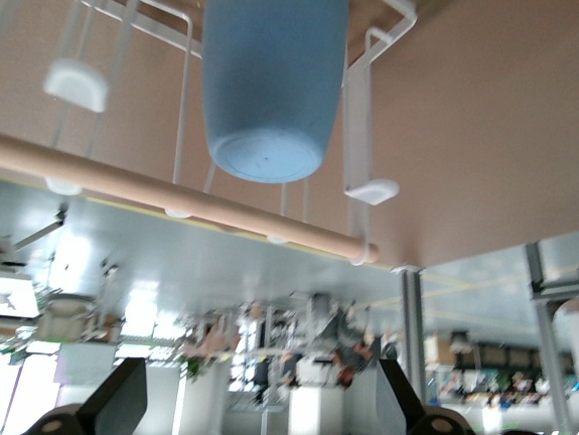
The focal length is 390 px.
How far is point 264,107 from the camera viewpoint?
0.572ft

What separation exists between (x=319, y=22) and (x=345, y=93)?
0.121 m

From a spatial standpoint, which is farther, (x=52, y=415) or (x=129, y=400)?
(x=129, y=400)

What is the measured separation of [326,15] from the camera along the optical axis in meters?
0.198

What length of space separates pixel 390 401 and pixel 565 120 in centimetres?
37.9

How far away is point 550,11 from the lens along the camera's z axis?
10.39 inches

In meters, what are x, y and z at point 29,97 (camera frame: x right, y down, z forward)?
(-0.263, -0.122, 0.390)

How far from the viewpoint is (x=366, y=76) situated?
288 millimetres

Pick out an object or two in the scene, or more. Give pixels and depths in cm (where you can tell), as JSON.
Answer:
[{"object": "white wire rack", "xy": [359, 113]}, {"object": "wooden dowel", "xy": [164, 188], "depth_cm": 19.5}, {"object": "light-blue cup", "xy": [276, 74], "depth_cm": 17.8}]

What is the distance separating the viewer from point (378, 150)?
0.464m

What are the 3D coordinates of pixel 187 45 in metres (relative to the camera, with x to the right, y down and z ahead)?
(-0.080, -0.134, 0.303)

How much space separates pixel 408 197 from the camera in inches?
22.91

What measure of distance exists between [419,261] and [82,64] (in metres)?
0.886

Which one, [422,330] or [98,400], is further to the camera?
[422,330]

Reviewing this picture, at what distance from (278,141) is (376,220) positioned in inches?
20.56

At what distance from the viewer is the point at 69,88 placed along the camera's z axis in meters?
0.140

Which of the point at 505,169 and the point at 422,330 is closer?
the point at 505,169

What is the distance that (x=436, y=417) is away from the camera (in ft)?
0.351
